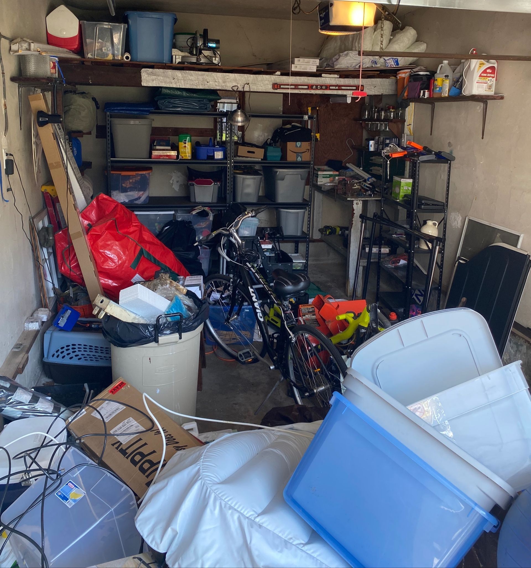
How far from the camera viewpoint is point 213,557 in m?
1.17

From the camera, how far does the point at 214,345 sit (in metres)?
3.65

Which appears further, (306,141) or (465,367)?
(306,141)

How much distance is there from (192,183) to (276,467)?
351cm

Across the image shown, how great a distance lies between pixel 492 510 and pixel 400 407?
68 cm

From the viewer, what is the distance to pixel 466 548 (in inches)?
40.6

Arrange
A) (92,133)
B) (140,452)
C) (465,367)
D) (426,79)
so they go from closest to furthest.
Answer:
1. (465,367)
2. (140,452)
3. (426,79)
4. (92,133)

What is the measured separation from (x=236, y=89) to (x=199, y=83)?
329 millimetres

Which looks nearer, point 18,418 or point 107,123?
point 18,418

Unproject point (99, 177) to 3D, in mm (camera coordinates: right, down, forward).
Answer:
(-1662, -1065, 4914)

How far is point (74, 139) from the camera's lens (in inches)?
156

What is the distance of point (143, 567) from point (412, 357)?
958mm

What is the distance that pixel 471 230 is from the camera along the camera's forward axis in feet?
11.8

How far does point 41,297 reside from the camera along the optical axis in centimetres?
309

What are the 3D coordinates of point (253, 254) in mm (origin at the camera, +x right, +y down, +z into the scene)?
(-78, -189, 3100)

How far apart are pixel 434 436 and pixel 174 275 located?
8.94 ft

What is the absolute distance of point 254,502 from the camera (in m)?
1.24

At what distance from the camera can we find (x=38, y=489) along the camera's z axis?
1.58 metres

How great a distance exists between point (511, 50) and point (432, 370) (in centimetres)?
265

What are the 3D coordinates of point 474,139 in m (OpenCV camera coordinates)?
(1.51, -1.05, 3.55)

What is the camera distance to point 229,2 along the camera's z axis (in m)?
4.17

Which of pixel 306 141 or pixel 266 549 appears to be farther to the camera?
pixel 306 141

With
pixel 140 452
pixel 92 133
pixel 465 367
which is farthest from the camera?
pixel 92 133
